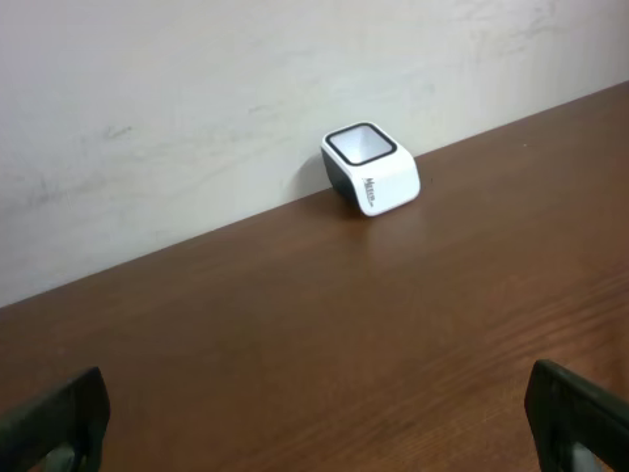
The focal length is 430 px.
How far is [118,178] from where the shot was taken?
569 mm

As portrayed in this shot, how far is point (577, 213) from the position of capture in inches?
17.46

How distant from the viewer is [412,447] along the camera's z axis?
0.27 m

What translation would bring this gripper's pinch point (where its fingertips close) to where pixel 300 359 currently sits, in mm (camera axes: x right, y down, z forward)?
(-12, 71, 265)

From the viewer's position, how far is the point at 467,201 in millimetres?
525

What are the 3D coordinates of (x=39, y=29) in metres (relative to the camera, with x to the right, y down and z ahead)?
(-0.311, -0.234, 0.481)

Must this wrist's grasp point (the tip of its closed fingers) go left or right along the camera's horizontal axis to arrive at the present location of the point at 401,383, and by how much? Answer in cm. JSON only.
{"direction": "right", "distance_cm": 6.4}

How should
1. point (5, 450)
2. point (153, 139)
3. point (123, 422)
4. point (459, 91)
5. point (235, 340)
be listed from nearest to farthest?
point (5, 450), point (123, 422), point (235, 340), point (153, 139), point (459, 91)

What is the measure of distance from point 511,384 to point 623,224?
0.23 meters

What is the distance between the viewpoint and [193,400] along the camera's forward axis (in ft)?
1.14

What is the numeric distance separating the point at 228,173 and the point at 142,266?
0.18m

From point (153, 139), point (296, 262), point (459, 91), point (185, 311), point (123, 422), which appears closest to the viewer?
point (123, 422)

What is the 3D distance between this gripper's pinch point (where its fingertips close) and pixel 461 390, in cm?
23.5

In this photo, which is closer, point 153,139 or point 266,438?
point 266,438

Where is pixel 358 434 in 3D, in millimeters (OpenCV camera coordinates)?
(30, 133, 284)

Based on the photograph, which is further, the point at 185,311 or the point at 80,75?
the point at 80,75

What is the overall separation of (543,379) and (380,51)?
1.978 ft

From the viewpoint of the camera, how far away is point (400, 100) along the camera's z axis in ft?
2.12

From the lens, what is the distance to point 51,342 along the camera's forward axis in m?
0.48

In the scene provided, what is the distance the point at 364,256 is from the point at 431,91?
0.33 m

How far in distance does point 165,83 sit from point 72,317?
0.31 metres

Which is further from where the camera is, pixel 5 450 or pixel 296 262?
pixel 296 262

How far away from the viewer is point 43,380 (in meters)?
0.42

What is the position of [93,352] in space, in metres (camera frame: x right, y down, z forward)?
(-0.229, 0.121, 0.442)

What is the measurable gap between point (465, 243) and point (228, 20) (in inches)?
15.62

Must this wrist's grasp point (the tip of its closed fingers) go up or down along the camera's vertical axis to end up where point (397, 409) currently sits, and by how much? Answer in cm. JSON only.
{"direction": "down", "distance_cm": 8.6}

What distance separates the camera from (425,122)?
675mm
